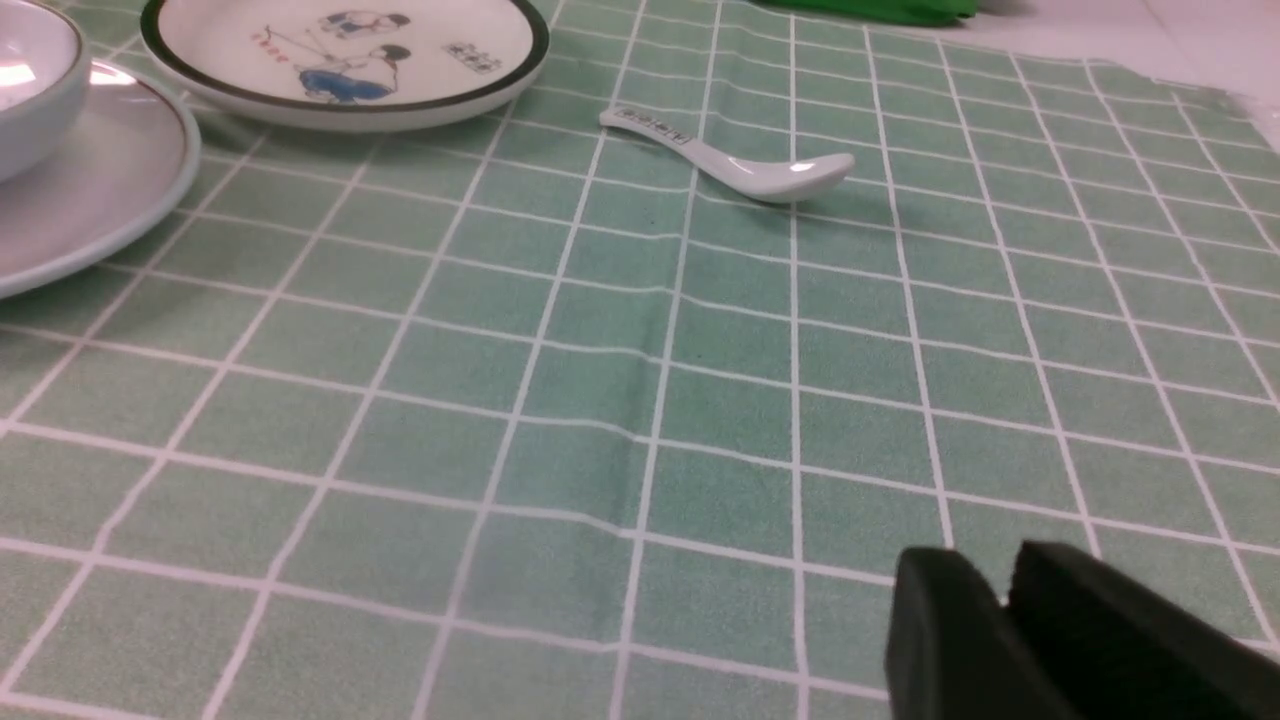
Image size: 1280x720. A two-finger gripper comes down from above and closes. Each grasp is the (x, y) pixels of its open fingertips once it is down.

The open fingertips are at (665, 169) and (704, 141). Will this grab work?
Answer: Yes

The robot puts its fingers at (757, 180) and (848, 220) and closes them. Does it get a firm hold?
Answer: No

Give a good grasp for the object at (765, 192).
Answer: [[662, 184], [736, 142]]

